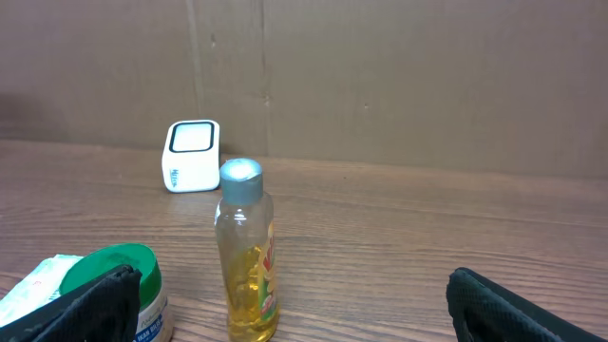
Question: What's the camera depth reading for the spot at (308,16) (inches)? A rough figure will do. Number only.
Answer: 21

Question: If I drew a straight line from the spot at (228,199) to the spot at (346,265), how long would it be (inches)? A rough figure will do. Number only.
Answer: 8

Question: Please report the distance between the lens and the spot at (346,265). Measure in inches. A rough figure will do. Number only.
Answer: 14

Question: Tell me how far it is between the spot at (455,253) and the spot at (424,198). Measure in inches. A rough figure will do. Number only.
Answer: 5

